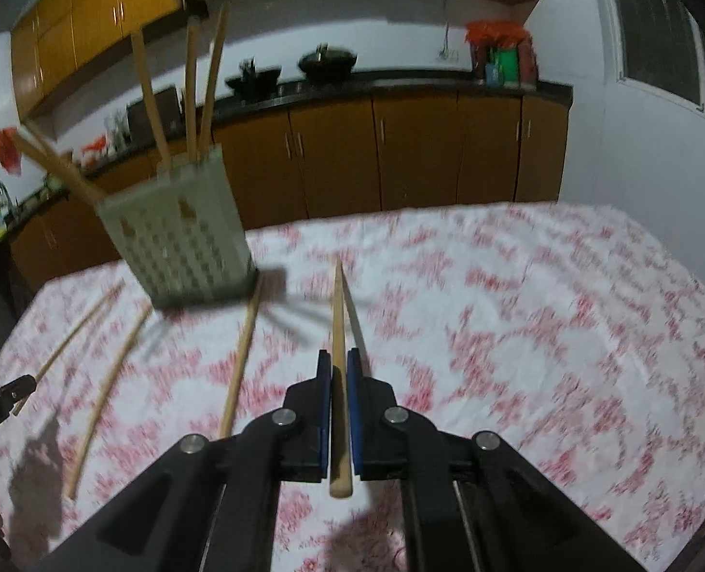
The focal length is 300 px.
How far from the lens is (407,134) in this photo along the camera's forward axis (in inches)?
48.73

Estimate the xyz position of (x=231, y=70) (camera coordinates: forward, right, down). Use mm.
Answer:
(1348, -722, -1331)

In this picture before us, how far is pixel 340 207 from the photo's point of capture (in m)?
1.460

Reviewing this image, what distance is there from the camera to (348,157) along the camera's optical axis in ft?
4.250

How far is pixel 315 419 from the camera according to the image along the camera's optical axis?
74 mm

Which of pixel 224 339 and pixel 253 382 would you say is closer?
pixel 253 382

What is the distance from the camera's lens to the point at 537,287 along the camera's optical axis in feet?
0.849

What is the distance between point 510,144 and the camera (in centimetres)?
127.0

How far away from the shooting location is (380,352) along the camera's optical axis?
224mm

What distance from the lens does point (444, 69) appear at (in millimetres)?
1456

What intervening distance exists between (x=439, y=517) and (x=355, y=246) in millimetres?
315

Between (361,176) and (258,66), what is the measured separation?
99.9cm

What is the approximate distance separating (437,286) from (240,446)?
0.247 m

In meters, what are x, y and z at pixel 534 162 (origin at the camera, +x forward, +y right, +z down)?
(1.334, 1.034, -0.689)

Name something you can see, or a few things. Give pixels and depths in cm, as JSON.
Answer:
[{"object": "holder", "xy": [183, 241], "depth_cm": 23.6}]

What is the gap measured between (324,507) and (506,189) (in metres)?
1.712

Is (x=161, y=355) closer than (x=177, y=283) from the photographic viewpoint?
Yes

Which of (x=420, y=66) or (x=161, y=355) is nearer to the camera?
(x=161, y=355)
